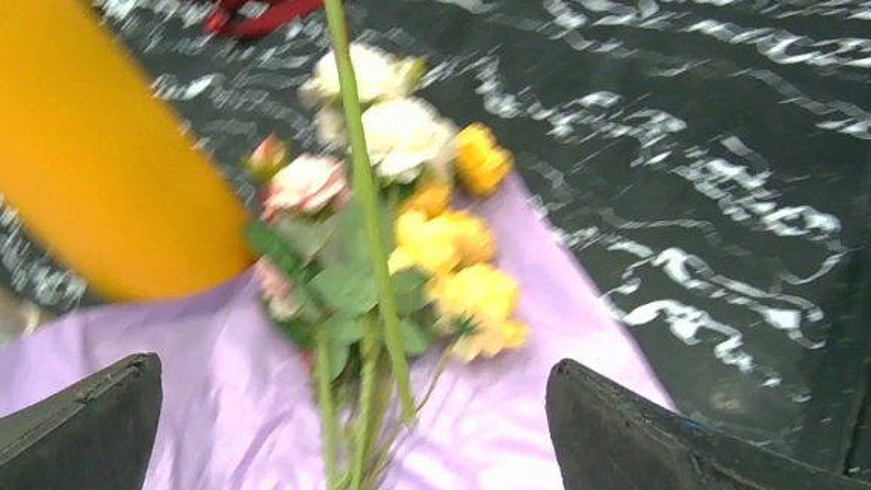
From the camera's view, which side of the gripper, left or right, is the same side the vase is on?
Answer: Left
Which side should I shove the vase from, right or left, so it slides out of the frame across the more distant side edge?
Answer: Left
